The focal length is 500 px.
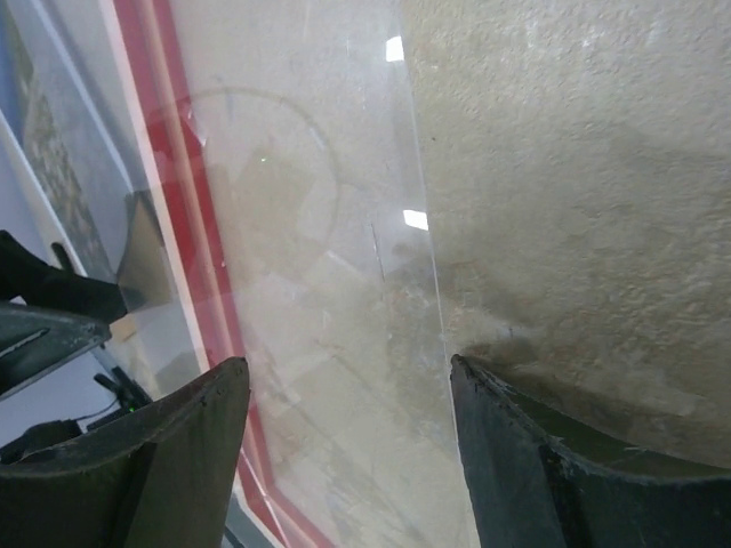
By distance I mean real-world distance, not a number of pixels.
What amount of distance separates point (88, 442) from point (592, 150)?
4.23 inches

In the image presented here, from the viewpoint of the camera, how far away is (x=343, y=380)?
20.8 centimetres

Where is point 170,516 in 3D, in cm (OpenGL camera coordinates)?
(-3.4, -4.2, -8.5)

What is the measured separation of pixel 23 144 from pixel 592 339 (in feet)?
1.923

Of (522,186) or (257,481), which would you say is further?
(257,481)

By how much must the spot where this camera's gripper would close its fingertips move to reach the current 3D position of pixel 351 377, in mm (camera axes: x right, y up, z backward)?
(-1, -14, -54)

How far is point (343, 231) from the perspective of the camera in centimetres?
17.0

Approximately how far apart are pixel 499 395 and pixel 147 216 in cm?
26.2

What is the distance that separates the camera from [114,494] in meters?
0.065

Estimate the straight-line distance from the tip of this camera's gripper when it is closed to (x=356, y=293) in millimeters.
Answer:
37

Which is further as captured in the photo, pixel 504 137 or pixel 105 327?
pixel 105 327

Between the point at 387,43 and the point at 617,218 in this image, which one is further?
the point at 387,43

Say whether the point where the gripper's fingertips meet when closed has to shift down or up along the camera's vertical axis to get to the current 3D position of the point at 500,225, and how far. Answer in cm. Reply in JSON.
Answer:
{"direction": "up", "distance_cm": 4.0}

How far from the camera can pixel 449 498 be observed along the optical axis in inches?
7.21

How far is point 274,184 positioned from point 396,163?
0.066 metres

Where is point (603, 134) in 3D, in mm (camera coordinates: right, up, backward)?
(46, 27, -97)

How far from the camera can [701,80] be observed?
8.3 cm

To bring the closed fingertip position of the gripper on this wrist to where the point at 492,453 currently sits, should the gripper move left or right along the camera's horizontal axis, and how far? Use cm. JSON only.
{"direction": "right", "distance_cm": 3.2}

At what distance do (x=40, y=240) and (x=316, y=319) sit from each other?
681 millimetres

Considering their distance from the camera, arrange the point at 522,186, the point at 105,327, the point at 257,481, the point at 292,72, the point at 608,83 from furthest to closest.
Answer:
1. the point at 257,481
2. the point at 105,327
3. the point at 292,72
4. the point at 522,186
5. the point at 608,83

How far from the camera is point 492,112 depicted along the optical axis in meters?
0.113

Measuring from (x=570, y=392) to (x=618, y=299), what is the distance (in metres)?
0.031

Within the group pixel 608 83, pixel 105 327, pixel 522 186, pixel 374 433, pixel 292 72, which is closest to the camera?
pixel 608 83

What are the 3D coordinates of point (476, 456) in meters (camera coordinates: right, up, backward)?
(0.026, -0.043, -0.116)

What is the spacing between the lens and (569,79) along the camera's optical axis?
9.8cm

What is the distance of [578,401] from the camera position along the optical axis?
12.5cm

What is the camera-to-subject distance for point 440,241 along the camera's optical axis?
139 mm
